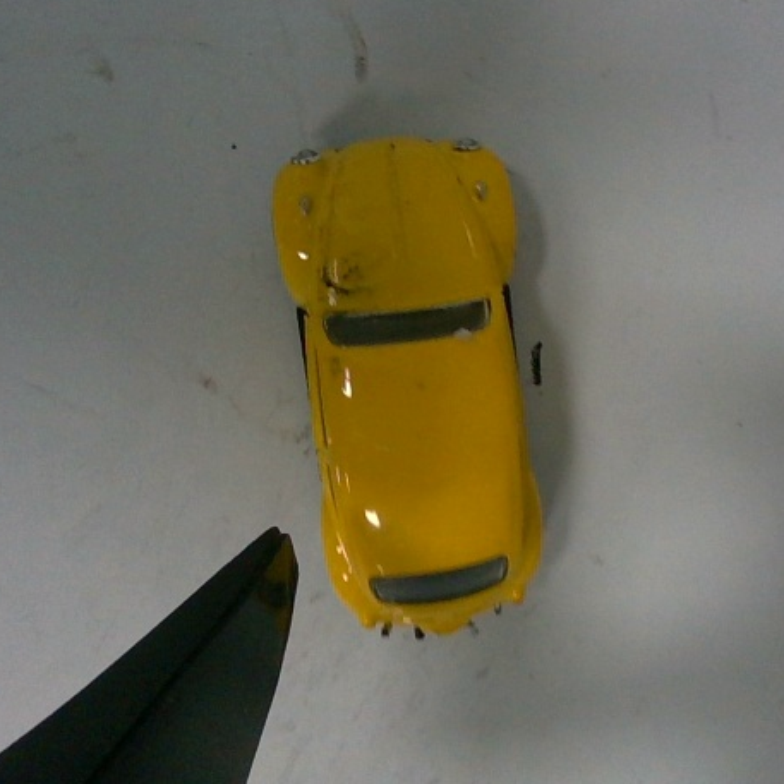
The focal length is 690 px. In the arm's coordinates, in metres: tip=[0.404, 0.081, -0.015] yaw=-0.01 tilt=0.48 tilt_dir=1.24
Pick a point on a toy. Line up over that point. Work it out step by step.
Toy: at (409, 381)
Spot straight below the gripper: (506, 493)
Gap right in the picture ≈ -0.018 m
Gap up in the picture ≈ 0.021 m
Picture right, in the arm's axes = (cos(yaw), sin(yaw)) = (cos(-0.01), sin(-0.01)) = (1.000, -0.010)
Picture up, in the arm's axes = (-sin(yaw), cos(yaw)) = (0.010, 1.000)
Move = gap right × picture right + gap up × picture up = -0.018 × (1.000, -0.010) + 0.021 × (0.010, 1.000) = (-0.018, 0.021) m
New position = tip + move = (0.404, 0.081) + (-0.018, 0.021) = (0.386, 0.102) m
Length of the move = √((-0.018)² + 0.021²) = 0.028 m
Lined up before moving (within 0.02 m)? 0.028 ≥ 0.02, so no
